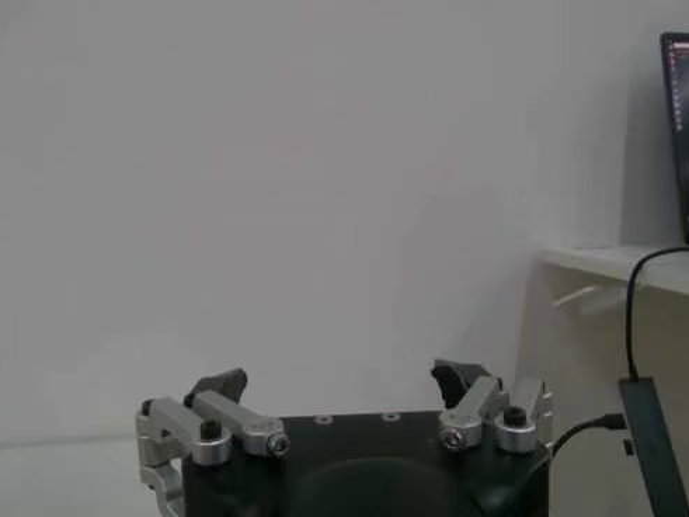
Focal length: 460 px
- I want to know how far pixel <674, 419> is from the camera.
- 55.8 cm, roughly.
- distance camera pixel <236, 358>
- Its depth is about 58.1 cm.
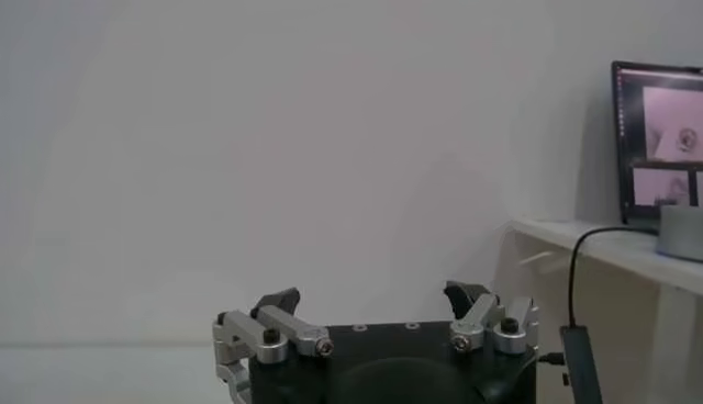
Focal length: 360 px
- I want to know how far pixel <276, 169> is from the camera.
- 57.4 cm, roughly.
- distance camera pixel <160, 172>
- Its depth is about 55.5 cm.
